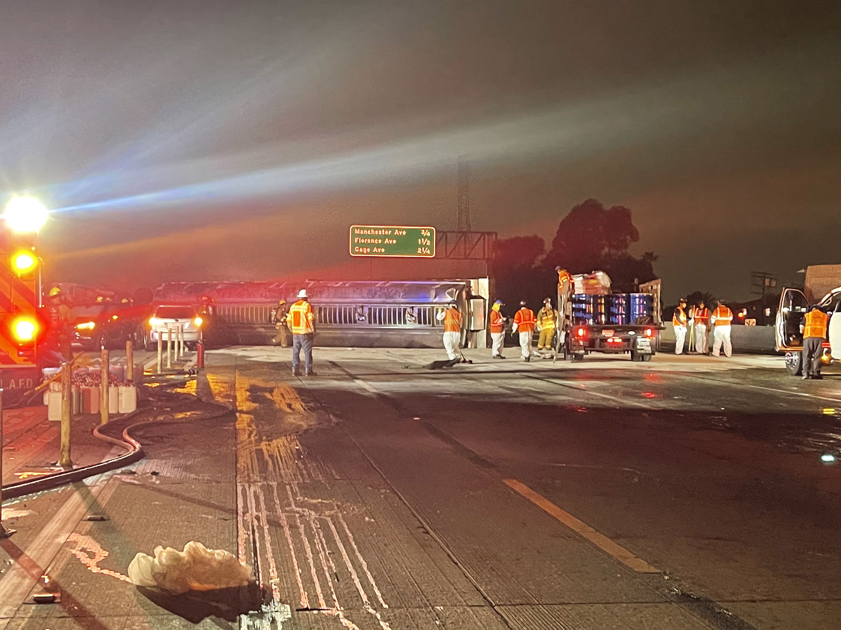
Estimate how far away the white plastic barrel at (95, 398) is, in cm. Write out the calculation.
Opposite edges: (95, 386), (95, 414)
Real size ≈ 38.3 cm
Size in pixels = 414 - 386 = 28 px
Focal length ≈ 880 px
Depth = focal length * real size / size in pixels = 880 * 38.3 / 28 = 1203.7 cm
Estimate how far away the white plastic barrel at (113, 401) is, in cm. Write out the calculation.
Opposite edges: (113, 385), (113, 413)
Real size ≈ 39.0 cm
Size in pixels = 413 - 385 = 28 px
Depth = focal length * real size / size in pixels = 880 * 39.0 / 28 = 1225.7 cm
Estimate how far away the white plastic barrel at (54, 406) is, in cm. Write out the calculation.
Opposite edges: (54, 391), (54, 421)
Real size ≈ 36.3 cm
Size in pixels = 421 - 391 = 30 px
Depth = focal length * real size / size in pixels = 880 * 36.3 / 30 = 1064.8 cm
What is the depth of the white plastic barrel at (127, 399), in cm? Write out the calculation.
Opposite edges: (127, 385), (127, 412)
Real size ≈ 37.3 cm
Size in pixels = 412 - 385 = 27 px
Depth = focal length * real size / size in pixels = 880 * 37.3 / 27 = 1215.7 cm
